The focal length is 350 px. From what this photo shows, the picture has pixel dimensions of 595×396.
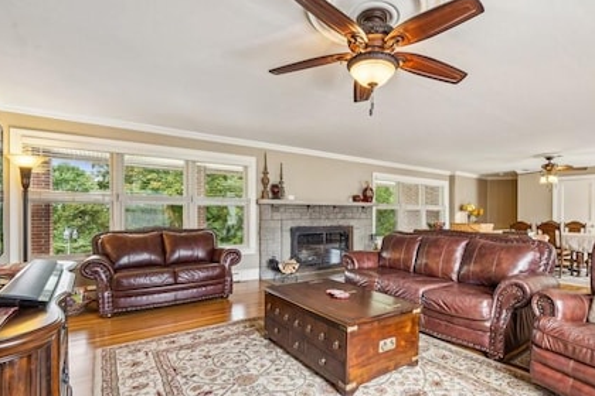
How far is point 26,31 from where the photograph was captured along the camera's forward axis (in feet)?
8.90

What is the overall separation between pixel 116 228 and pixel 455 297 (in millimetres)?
4534

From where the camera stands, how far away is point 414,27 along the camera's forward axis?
1.78 m

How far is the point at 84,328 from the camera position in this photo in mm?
3557

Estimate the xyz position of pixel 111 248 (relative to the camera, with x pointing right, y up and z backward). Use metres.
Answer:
(-2.15, -0.61, -4.48)

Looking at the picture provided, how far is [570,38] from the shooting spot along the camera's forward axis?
216 cm

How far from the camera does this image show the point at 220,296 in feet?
14.8

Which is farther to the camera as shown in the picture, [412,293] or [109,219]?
[109,219]

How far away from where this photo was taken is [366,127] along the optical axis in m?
4.83

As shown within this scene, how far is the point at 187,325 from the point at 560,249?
20.2 feet

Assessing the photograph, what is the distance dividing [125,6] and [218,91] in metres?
1.40

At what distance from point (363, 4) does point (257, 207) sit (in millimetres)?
4421

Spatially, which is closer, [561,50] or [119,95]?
[561,50]

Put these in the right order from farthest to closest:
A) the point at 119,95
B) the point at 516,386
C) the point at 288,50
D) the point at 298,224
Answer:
1. the point at 298,224
2. the point at 119,95
3. the point at 288,50
4. the point at 516,386

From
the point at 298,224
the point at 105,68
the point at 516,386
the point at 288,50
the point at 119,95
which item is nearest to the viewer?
the point at 516,386

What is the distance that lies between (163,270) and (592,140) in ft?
21.1

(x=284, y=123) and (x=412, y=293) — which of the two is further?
(x=284, y=123)

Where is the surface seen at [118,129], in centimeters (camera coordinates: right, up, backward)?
(-237, 92, -519)

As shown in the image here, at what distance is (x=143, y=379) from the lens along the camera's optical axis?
243cm

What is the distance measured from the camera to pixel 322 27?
89.2 inches

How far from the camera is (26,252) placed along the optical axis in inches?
182

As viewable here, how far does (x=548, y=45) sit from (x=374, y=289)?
8.34 ft

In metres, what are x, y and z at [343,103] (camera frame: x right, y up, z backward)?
(0.54, 1.04, -3.87)
